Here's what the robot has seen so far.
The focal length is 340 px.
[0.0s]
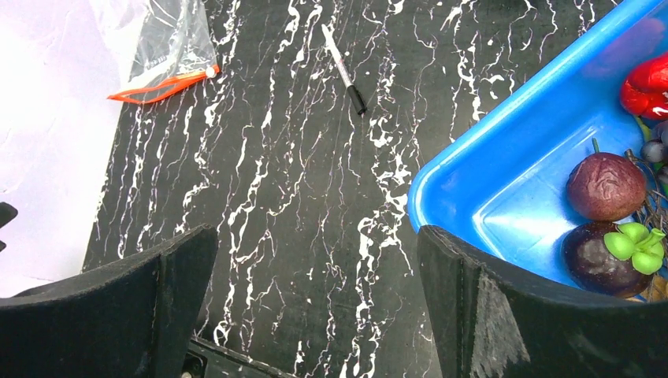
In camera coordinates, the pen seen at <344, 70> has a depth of 47.6 centimetres.
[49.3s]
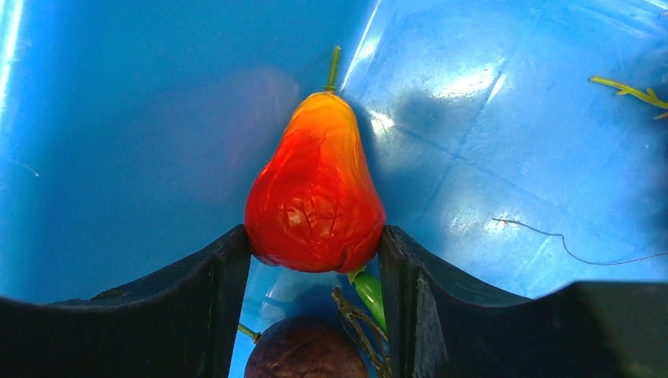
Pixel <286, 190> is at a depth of 12.3 centimetres.
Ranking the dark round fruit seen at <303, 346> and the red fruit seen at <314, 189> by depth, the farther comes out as the dark round fruit.
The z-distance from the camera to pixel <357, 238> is 12.5 centimetres.
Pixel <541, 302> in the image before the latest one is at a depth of 6.4 centimetres.
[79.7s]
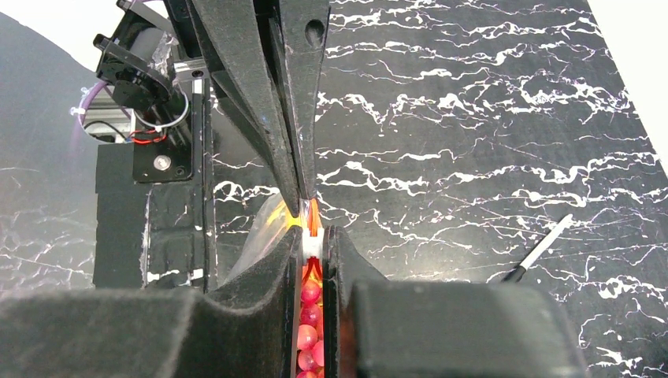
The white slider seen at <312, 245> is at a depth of 13.5 centimetres.
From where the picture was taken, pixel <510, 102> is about 54.2 centimetres away.
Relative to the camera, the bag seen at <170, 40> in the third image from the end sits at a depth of 66.9 centimetres.
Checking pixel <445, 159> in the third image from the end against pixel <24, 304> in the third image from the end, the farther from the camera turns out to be pixel <445, 159> in the third image from the end.
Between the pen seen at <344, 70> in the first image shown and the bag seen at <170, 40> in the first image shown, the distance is 41.2 centimetres.
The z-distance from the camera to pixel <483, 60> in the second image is 14.8 centimetres.
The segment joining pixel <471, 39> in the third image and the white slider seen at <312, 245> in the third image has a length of 57.2 centimetres.
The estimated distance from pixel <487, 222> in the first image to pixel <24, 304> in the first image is 37.7 centimetres.
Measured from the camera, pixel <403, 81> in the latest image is 52.3 centimetres away.
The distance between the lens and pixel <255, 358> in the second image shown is 16.1 centimetres.
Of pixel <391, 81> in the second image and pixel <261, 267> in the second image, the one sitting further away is pixel <261, 267> in the second image.
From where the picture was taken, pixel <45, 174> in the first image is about 63.1 centimetres away.
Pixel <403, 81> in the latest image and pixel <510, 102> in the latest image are 17.7 centimetres apart.
